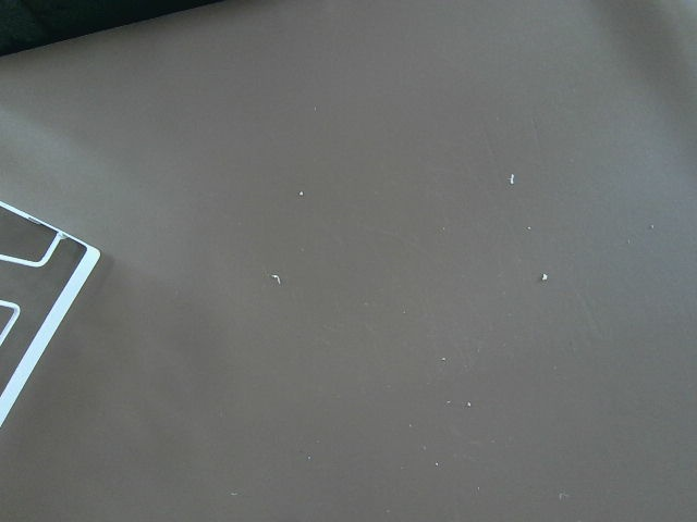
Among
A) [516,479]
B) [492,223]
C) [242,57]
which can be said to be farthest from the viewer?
[242,57]

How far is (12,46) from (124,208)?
6.77 inches

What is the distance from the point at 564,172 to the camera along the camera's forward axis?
1.140 ft

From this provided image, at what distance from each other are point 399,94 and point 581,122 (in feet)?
0.425

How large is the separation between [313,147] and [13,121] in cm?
23.4

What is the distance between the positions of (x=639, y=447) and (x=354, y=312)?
0.191 meters

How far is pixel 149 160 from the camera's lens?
1.216 ft

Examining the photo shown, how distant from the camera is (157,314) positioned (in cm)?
34.3

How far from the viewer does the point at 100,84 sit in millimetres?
389

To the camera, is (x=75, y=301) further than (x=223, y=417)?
Yes

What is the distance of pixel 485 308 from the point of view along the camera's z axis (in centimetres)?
32.9

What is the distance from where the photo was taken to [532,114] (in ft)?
1.179

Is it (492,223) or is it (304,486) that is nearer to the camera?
(304,486)

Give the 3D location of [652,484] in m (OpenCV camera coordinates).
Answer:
(0.180, 0.131, 0.298)

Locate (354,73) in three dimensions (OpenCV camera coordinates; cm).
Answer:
(0.4, -14.2, 37.7)

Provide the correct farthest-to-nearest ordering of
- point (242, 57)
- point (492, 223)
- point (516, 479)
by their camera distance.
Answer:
point (242, 57)
point (492, 223)
point (516, 479)

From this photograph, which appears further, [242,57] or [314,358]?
[242,57]

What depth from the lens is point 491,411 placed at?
314 mm

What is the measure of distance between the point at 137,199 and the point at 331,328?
0.169 m

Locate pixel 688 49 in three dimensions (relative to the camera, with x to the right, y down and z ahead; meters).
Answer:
(0.246, -0.155, 0.364)

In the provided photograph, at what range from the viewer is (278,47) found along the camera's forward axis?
386 mm

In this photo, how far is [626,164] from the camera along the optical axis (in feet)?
1.135

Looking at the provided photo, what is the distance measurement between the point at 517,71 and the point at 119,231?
30.9 cm
